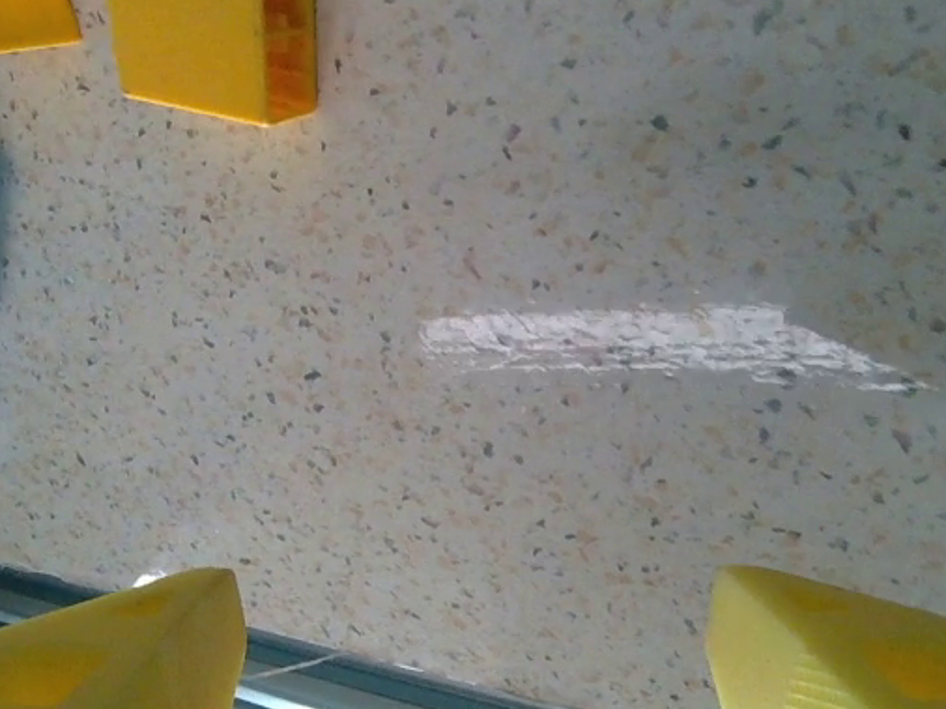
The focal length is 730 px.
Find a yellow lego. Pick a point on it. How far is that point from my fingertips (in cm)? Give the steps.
Where the fingertips would meet: at (473, 603), depth ≈ 9.3 cm
Yellow lego: at (212, 10), depth ≈ 12.9 cm
Ahead = object depth − fingertip depth = 12.9 − 9.3 = 3.6 cm
Right of the fingertips ≈ -4.6 cm
Down from the fingertips ≈ -9.2 cm
Distance = √(ahead² + right² + down²) = √(3.6² + (-4.6)² + (-9.2)²) = 10.9 cm
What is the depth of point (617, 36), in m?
0.115
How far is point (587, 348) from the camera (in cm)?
14.2
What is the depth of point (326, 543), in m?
0.207
